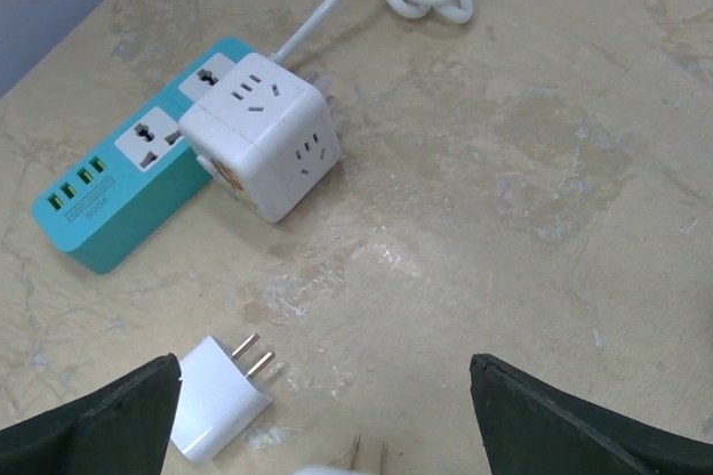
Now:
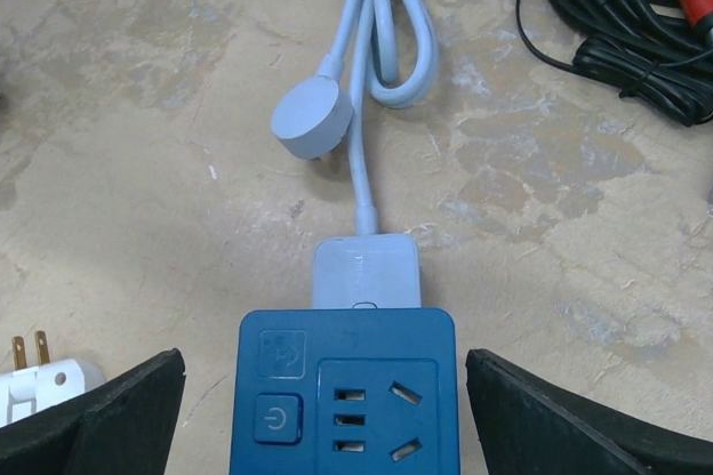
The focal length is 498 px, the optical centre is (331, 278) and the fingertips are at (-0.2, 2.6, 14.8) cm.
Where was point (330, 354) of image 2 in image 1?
out of view
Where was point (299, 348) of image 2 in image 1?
out of view
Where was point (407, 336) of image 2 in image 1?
out of view
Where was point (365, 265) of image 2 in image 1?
out of view
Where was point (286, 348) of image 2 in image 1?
out of view
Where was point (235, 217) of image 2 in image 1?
[625, 406]
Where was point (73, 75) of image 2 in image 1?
[425, 162]
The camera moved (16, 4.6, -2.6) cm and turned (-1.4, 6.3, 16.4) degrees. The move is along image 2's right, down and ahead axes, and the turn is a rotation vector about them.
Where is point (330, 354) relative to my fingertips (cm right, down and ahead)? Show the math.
Same point in image 1: out of view, so can't triangulate
Depth: about 13.1 cm
Right of the camera = (x - centre x) * depth / focal length = (330 - 331) * 13.1 / 498 = 0.0 cm
Down from the camera = (y - centre y) * depth / focal length = (354 - 278) * 13.1 / 498 = 2.0 cm
From the fingertips = (right, down, depth) - fingertips = (0.0, 2.0, 13.1) - (-0.2, 2.6, 14.8) = (0.2, -0.6, -1.7) cm
Would the fingertips close on that exact spot? maybe
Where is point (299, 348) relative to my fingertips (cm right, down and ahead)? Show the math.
Same point in image 1: out of view, so can't triangulate
Depth: about 13.3 cm
Right of the camera = (x - centre x) * depth / focal length = (299 - 331) * 13.3 / 498 = -0.9 cm
Down from the camera = (y - centre y) * depth / focal length = (348 - 278) * 13.3 / 498 = 1.9 cm
From the fingertips = (right, down, depth) - fingertips = (-0.9, 1.9, 13.3) - (-0.2, 2.6, 14.8) = (-0.7, -0.7, -1.5) cm
Would the fingertips close on that exact spot? maybe
